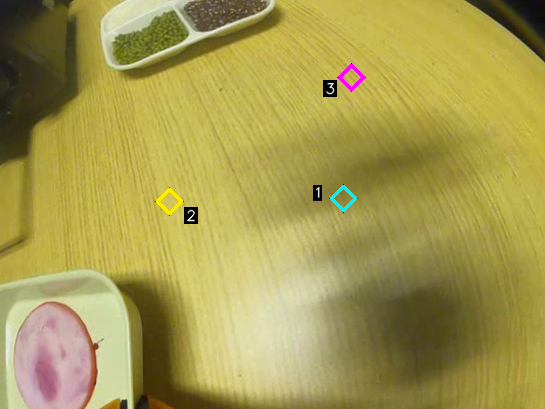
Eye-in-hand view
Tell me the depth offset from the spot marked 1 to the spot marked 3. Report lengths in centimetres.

2.5 centimetres

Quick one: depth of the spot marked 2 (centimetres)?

17.9 centimetres

